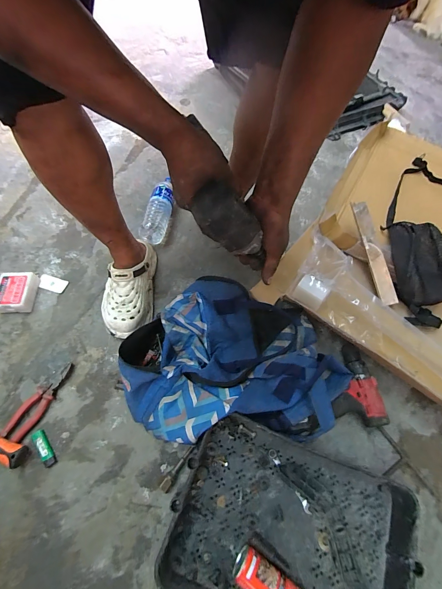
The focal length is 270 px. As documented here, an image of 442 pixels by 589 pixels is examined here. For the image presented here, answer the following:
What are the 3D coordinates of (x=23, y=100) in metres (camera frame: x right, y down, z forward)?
(-0.258, -0.254, 0.359)

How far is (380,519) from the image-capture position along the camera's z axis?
525 millimetres

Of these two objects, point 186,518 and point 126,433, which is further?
point 126,433

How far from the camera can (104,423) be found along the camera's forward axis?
0.636 meters

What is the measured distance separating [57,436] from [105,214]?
509 millimetres

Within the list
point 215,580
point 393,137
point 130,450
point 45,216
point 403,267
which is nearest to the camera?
point 215,580

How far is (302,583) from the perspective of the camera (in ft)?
1.588

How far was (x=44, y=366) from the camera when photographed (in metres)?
0.684

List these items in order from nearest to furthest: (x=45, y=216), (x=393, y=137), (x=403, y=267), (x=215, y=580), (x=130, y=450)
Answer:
(x=215, y=580) < (x=130, y=450) < (x=403, y=267) < (x=45, y=216) < (x=393, y=137)

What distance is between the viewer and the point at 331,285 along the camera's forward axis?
2.352 feet

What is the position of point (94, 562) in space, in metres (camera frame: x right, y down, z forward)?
(-0.242, 0.514, 0.526)

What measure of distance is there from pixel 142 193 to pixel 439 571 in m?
1.224

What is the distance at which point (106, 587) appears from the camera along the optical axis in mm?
511

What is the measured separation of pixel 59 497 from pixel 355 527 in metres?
0.592

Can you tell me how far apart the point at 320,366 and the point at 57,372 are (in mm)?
622

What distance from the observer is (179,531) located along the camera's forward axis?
0.508 m

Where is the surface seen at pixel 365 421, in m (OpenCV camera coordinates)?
(0.332, 0.290, 0.629)

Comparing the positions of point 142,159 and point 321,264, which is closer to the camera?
point 321,264

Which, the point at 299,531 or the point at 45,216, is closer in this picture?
the point at 299,531

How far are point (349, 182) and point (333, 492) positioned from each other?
0.887 m

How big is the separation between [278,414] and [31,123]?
66.4 centimetres

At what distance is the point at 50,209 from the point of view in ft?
2.969

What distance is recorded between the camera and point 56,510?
1.834ft
